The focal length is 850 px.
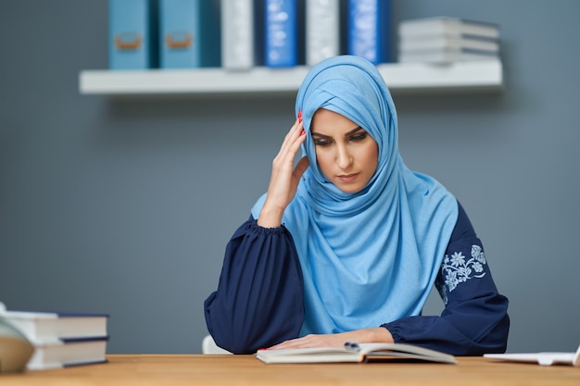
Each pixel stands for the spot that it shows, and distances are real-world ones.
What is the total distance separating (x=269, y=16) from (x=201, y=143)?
60 centimetres

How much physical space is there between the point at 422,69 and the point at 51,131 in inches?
58.5

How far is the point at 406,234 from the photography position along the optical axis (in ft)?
6.52

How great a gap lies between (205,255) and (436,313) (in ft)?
2.97

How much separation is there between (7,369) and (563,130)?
2.44 m

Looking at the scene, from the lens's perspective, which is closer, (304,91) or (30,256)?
(304,91)

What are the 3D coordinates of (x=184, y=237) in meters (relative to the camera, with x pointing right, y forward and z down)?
(-0.41, 3.30, 0.17)

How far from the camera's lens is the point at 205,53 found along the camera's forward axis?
3121 mm

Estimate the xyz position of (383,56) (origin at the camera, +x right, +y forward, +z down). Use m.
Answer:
(0.33, 2.99, -0.48)

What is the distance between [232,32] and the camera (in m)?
2.98

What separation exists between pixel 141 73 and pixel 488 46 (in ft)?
4.06

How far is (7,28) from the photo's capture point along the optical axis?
342 cm

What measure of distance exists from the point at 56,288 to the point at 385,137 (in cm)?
185

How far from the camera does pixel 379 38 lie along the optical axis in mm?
2939

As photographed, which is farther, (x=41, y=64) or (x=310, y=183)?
(x=41, y=64)

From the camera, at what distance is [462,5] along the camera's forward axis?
314cm

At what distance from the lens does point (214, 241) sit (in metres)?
3.28

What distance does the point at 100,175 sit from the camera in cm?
335

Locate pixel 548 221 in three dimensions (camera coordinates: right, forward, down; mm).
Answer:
(939, 3092, 105)

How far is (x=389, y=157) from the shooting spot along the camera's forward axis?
79.3 inches

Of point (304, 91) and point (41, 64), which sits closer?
point (304, 91)
